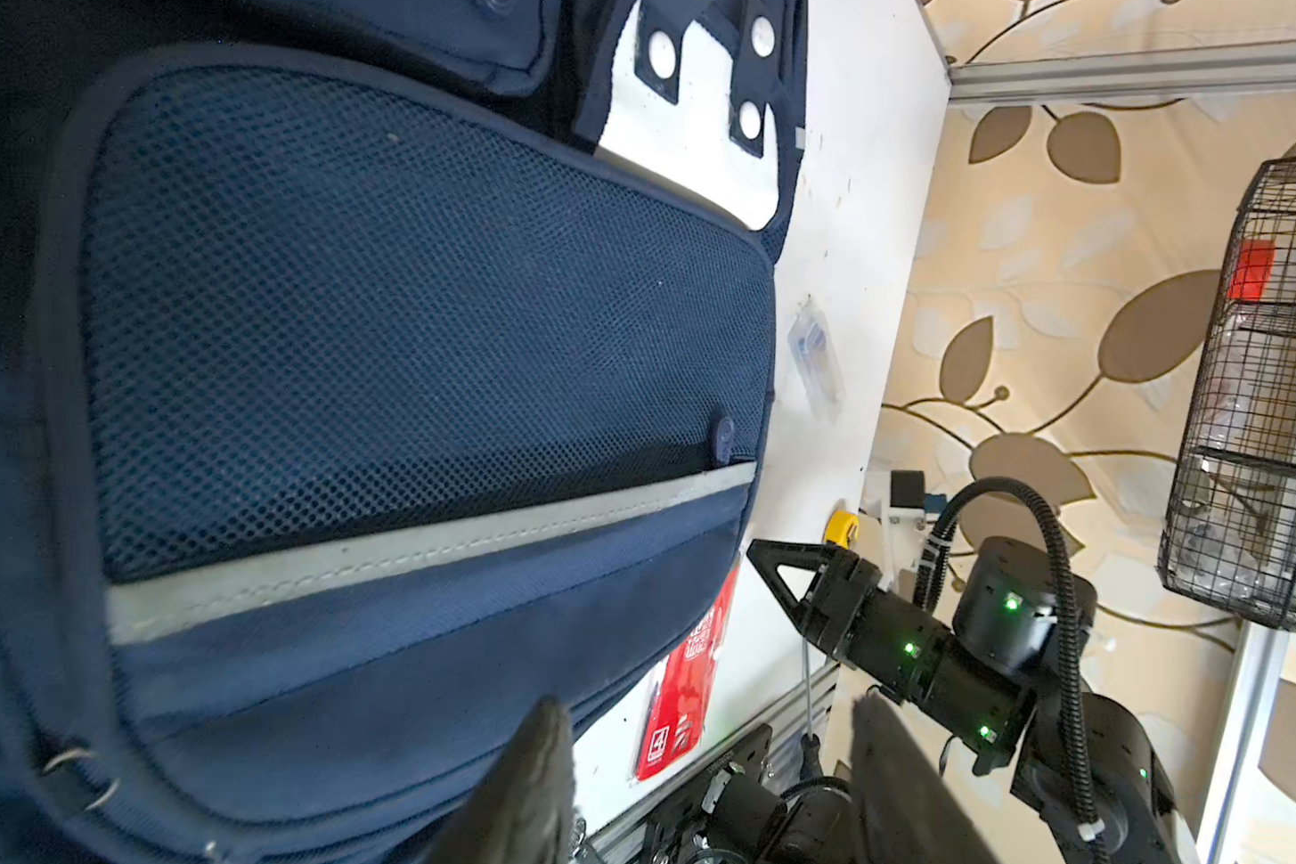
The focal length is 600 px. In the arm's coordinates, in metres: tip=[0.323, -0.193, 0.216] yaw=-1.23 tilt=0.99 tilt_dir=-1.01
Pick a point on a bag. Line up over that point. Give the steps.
Bag: at (317, 379)
Spot straight below the gripper: (393, 556)
Gap right in the picture ≈ -0.006 m
Gap up in the picture ≈ 0.042 m
Picture right, in the arm's axes = (cos(yaw), sin(yaw)) = (cos(-1.23), sin(-1.23)) = (0.334, -0.942)
Picture up, in the arm's axes = (-sin(yaw), cos(yaw)) = (0.942, 0.334)
Move = gap right * picture right + gap up * picture up = -0.006 * (0.334, -0.942) + 0.042 * (0.942, 0.334) = (0.038, 0.020) m
New position = tip + move = (0.323, -0.193) + (0.038, 0.020) = (0.361, -0.173) m
Length of the move = sqrt(0.038^2 + 0.020^2) = 0.043 m
Lined up already (within 0.02 m)? 0.043 >= 0.02, so no
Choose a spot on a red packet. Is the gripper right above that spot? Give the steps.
Red packet: at (685, 691)
Spot straight below the gripper: (393, 556)
Gap right in the picture ≈ 0.255 m
Gap up in the picture ≈ -0.276 m
Picture right, in the arm's axes = (cos(yaw), sin(yaw)) = (cos(-1.23), sin(-1.23)) = (0.334, -0.942)
Picture up, in the arm's axes = (-sin(yaw), cos(yaw)) = (0.942, 0.334)
Move = gap right * picture right + gap up * picture up = 0.255 * (0.334, -0.942) + (-0.276) * (0.942, 0.334) = (-0.175, -0.332) m
New position = tip + move = (0.323, -0.193) + (-0.175, -0.332) = (0.148, -0.525) m
Length of the move = sqrt((-0.175)^2 + (-0.332)^2) = 0.375 m
Lined up (within 0.02 m)? 0.375 >= 0.02, so no
